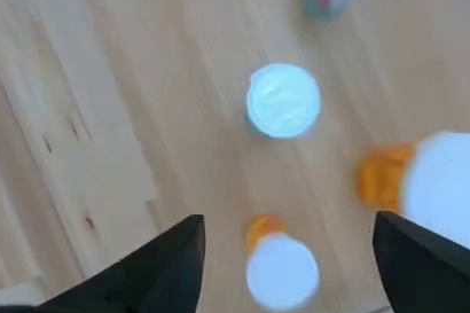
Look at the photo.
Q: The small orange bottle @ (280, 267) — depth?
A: About 5.2 inches.
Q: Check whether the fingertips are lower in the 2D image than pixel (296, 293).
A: No.
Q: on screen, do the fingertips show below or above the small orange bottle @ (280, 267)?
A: The fingertips appear above the small orange bottle @ (280, 267) in the photo.
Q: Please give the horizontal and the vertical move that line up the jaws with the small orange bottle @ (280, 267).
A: 0.1 inches left and 1.0 inches down, roughly.
